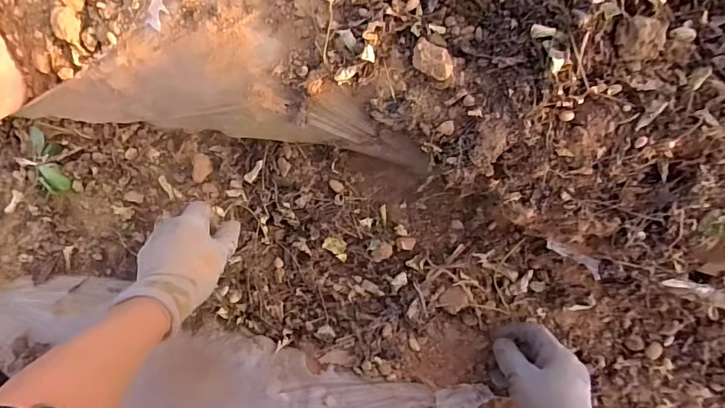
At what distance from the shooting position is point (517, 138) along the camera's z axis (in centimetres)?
36.6

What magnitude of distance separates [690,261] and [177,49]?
0.501 meters

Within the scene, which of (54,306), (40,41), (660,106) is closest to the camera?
(660,106)

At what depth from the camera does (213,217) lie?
1.640 ft

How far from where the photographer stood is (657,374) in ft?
1.879

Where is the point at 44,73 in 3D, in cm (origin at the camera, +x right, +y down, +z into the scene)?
(-32.4, -13.2, 42.9)

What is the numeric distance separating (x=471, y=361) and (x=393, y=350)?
9.4 cm

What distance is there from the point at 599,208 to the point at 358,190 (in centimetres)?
22.9

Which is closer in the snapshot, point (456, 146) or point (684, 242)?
point (456, 146)

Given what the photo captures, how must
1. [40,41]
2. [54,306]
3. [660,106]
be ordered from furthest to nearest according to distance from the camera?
[54,306]
[40,41]
[660,106]

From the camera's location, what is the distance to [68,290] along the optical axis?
537mm

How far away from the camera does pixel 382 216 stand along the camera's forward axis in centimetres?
53.5

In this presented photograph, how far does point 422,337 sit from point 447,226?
0.455ft

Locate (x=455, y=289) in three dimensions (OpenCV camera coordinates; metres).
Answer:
(0.106, 0.098, 0.548)

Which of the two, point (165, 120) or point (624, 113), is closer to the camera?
point (624, 113)

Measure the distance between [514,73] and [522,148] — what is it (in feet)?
0.195

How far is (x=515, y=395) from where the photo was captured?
477 mm

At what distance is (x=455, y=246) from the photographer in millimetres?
542

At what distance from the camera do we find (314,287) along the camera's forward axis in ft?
1.837

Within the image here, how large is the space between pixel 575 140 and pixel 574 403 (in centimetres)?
24.9

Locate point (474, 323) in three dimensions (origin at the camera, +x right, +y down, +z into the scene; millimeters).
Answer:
(130, 141, 562)

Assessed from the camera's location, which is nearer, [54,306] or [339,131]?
[339,131]

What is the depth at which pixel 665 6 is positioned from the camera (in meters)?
0.357
